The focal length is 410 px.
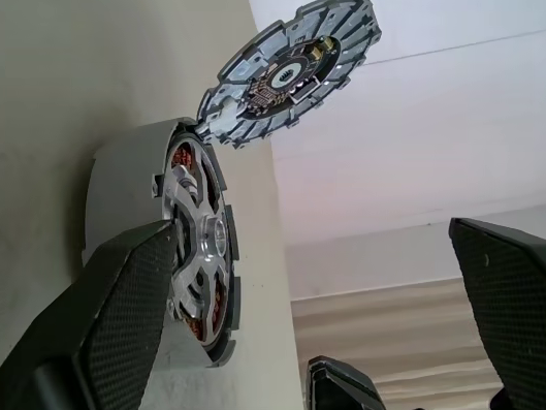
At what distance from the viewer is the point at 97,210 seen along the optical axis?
12.2 centimetres

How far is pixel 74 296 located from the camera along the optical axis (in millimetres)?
66

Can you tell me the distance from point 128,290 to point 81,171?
0.257 feet

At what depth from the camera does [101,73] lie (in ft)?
0.53

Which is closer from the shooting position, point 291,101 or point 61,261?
point 61,261

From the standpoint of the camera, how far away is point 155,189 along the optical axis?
12.2 cm

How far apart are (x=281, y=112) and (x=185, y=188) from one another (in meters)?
0.07

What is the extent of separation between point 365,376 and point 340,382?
24 millimetres

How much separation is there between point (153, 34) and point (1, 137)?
13.8cm

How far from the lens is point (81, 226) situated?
0.13 m

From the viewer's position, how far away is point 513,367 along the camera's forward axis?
0.259 ft

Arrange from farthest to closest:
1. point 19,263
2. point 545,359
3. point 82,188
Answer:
point 82,188, point 19,263, point 545,359

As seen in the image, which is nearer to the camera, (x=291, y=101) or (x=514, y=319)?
(x=514, y=319)

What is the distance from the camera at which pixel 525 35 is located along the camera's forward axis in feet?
2.71

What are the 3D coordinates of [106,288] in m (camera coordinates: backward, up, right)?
(-0.067, -0.014, -0.027)

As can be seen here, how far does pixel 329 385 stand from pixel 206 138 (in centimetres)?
14.1

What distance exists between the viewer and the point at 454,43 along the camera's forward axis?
0.84m

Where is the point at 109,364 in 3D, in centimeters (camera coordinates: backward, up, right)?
(-6.6, -2.6, -2.6)

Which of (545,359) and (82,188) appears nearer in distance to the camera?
(545,359)

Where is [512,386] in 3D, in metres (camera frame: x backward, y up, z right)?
(-0.079, -0.035, 0.046)

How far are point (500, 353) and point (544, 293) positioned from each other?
0.02 metres

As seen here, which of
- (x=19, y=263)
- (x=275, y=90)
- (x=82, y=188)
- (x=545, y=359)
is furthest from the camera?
(x=275, y=90)

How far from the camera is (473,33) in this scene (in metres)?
0.82
